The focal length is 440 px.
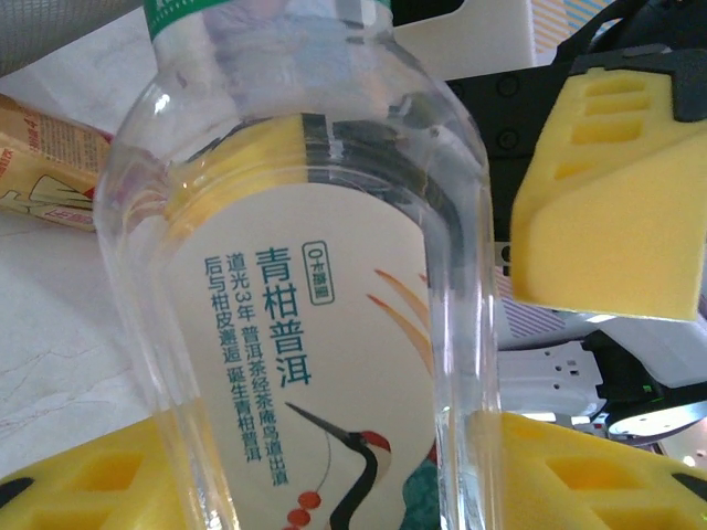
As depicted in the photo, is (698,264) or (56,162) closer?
(698,264)

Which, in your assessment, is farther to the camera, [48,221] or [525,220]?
[48,221]

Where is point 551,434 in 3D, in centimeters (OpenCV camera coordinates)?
(3.6, 2.9, 7.5)

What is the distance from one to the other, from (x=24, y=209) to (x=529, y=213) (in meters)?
0.301

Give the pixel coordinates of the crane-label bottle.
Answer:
(320, 331)

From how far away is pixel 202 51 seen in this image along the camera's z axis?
0.071 metres

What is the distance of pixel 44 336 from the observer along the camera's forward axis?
11.12 inches

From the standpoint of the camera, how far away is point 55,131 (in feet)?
0.840

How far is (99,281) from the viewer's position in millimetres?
330

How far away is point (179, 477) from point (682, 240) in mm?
85

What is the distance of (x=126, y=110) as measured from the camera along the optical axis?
402mm

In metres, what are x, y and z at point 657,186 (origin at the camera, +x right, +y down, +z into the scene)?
(0.046, -0.012, 0.063)

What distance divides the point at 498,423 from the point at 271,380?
45mm

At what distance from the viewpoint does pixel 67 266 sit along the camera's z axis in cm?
30.9

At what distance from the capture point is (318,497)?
0.198ft

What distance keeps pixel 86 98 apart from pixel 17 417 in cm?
25.7

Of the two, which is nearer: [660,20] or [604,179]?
[604,179]

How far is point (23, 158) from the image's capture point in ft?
0.776
